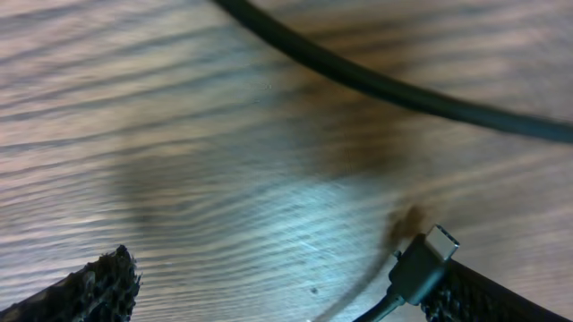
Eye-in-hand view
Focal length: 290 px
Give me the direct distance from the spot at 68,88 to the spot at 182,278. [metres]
They're about 0.081 m apart.

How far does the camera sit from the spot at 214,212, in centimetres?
10.4 cm or so.

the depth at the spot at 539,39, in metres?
About 0.075 m from the camera.

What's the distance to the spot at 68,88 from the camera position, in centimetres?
It's about 8.8 cm away.

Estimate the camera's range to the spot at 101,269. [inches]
Looks like 3.0 in.

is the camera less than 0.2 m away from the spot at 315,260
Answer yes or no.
yes

